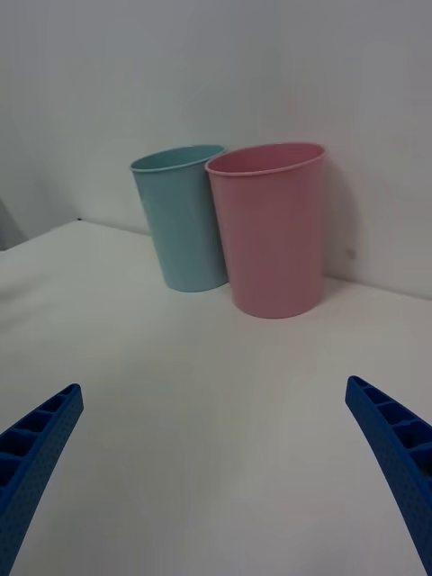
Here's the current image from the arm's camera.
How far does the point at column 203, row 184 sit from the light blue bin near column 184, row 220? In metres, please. about 0.066 metres
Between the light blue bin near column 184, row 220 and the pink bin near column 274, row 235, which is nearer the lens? the pink bin
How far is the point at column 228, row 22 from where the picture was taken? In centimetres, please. about 50.4 centimetres
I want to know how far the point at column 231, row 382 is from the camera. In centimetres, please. about 43.8 centimetres
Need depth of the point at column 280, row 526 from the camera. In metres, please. about 0.292 metres
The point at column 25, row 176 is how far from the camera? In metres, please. about 1.251 metres
